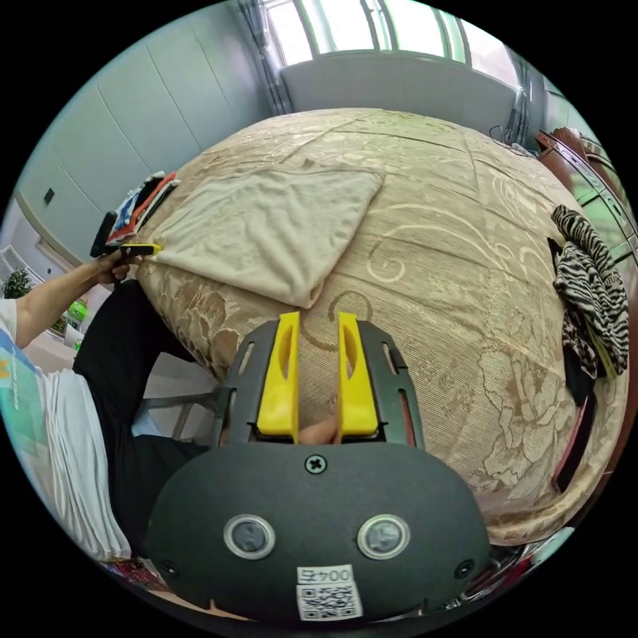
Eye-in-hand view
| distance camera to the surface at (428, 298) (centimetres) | 22.8 |
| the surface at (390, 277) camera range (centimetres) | 25.3 |
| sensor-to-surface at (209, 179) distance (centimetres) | 53.4 |
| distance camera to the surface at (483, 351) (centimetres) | 18.7 |
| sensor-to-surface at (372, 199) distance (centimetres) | 32.8 |
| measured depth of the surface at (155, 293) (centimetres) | 36.0 |
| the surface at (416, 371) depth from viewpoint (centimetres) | 19.0 |
